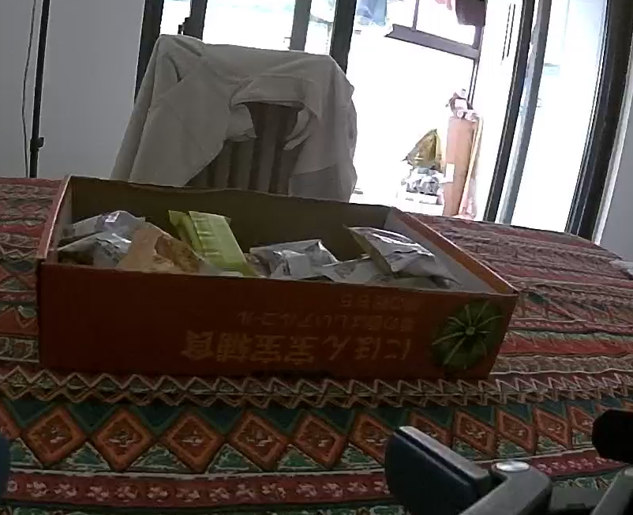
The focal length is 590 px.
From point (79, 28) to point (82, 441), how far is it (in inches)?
74.60

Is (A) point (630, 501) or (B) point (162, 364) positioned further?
(B) point (162, 364)

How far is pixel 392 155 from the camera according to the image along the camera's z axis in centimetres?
416.5

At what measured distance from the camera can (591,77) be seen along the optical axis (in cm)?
279.3

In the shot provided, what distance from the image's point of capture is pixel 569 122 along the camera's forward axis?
2870 millimetres

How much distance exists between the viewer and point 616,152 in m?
2.809

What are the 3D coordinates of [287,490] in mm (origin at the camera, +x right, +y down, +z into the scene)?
(-11, 115, 278)

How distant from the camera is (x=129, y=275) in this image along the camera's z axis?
320 millimetres

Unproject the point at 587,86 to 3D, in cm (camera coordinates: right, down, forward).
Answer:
(146.9, -89.6, 281.6)

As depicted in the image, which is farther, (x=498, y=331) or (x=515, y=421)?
(x=498, y=331)

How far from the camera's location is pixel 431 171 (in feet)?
14.057

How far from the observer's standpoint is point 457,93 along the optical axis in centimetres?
422.2

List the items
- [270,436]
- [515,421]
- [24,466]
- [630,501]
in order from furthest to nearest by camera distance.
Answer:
[515,421]
[270,436]
[24,466]
[630,501]

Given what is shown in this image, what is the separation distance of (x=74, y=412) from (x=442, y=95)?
13.894 ft

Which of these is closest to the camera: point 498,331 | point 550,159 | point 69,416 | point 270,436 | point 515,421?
point 69,416

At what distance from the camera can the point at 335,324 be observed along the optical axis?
0.374 meters

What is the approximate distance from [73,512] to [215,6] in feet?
7.058

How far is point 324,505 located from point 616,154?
3.067m

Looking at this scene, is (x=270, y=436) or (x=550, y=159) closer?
(x=270, y=436)

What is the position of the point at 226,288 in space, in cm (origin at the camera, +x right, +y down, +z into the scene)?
(-5.2, 1.8, 34.1)

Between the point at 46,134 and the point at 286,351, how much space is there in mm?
1789

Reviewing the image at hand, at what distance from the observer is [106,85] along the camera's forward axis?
1913 millimetres

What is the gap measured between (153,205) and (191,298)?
227 millimetres
